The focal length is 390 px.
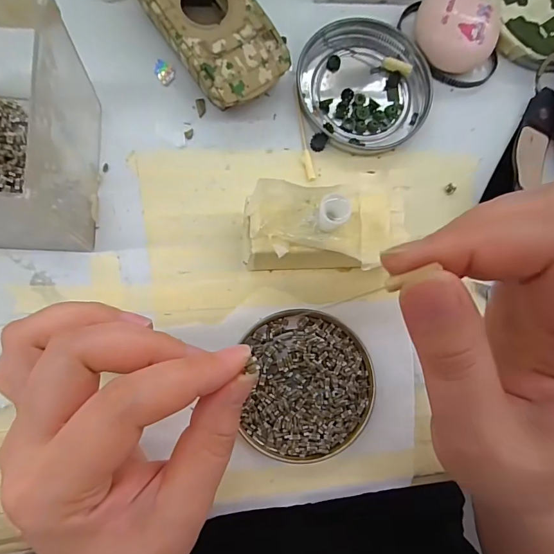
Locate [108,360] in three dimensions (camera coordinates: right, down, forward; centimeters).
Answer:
(-5.6, 2.8, 12.8)

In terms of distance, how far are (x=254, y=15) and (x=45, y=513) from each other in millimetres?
249

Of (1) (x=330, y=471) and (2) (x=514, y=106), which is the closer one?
(1) (x=330, y=471)

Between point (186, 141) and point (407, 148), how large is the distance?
131 mm

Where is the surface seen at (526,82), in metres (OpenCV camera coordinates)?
(0.157, -0.118, 0.270)

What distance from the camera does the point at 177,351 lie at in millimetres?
138

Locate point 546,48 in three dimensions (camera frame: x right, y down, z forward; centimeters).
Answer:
(17.2, -14.2, 27.8)

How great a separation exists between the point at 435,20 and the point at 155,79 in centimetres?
16.3

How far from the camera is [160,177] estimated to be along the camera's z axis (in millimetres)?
234

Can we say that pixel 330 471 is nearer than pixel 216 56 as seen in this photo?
Yes

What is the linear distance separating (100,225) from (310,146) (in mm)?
127

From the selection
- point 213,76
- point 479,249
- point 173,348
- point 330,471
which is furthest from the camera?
point 213,76

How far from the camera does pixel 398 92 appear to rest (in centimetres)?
26.2

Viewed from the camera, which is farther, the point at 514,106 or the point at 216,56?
the point at 514,106

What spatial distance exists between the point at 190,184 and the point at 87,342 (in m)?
0.13

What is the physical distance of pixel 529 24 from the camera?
0.927 ft

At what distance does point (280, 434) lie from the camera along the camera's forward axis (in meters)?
0.20

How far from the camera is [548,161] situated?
256 mm

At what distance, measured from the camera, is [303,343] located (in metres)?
0.21

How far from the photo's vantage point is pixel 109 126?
238 millimetres

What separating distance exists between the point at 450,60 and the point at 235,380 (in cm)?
23.2

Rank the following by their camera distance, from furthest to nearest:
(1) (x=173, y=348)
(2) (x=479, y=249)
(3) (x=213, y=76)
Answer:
1. (3) (x=213, y=76)
2. (1) (x=173, y=348)
3. (2) (x=479, y=249)

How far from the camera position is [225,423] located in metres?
0.13
